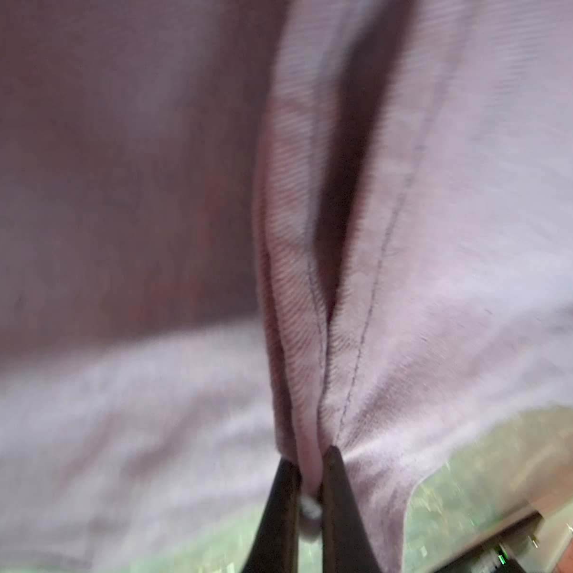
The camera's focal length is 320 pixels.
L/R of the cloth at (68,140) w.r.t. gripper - Left
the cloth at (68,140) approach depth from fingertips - 2.1 cm
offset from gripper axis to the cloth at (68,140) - 5.8 cm to the left; 8.2 cm up
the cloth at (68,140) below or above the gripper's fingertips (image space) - Above
